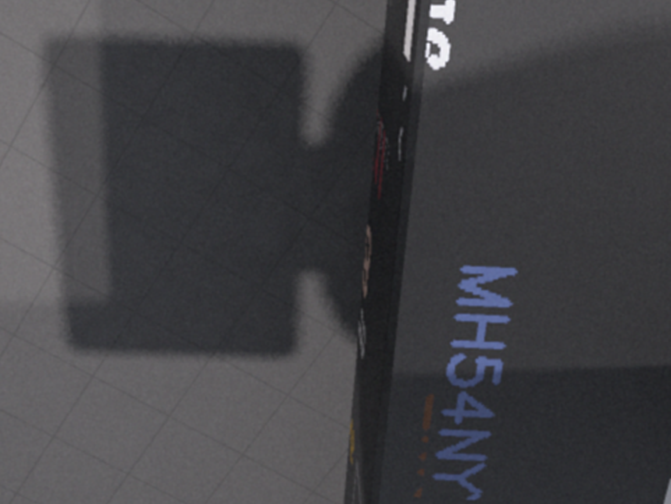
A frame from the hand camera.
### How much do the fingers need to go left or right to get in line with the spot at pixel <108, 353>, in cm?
left: 3.7 cm

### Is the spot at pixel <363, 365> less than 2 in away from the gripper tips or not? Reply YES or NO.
YES

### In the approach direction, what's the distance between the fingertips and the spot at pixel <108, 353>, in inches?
around 1.3 in

